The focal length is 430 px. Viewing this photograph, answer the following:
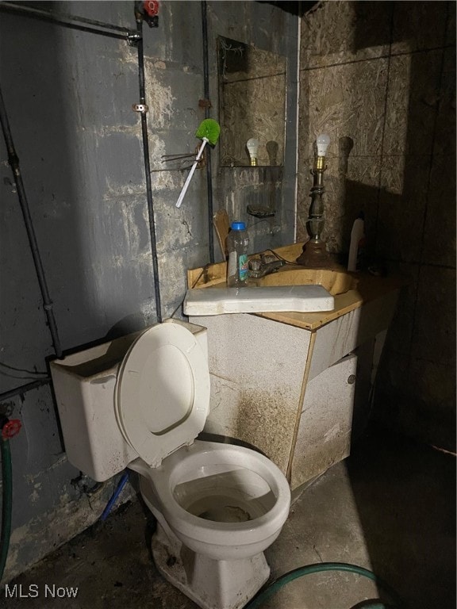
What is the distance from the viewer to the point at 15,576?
1399 millimetres

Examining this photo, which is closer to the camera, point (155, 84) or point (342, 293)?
point (155, 84)

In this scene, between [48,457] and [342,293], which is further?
[342,293]

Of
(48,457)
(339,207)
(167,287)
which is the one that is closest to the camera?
(48,457)

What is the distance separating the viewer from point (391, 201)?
191cm

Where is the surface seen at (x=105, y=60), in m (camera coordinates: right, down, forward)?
(-0.38, -0.75, 1.32)

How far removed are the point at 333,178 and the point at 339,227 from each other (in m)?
0.24

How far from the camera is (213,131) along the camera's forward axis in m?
1.65

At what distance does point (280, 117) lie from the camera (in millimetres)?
2021

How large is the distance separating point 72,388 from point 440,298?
4.98 feet

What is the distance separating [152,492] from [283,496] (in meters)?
0.43

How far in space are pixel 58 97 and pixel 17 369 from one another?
0.81m

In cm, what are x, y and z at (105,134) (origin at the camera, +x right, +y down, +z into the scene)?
(-39, -54, 136)

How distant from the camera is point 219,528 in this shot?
1133mm

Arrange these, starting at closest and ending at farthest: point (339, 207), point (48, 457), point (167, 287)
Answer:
point (48, 457) → point (167, 287) → point (339, 207)

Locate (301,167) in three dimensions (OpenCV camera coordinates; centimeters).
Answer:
(37, -69, 216)

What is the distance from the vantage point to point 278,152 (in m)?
2.05

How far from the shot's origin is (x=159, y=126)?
1.51 meters

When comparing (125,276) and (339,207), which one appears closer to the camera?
(125,276)

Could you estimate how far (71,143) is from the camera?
1287mm

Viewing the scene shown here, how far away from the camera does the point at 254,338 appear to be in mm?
1562

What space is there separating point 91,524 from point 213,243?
3.94 feet

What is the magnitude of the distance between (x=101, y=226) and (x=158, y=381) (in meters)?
0.54
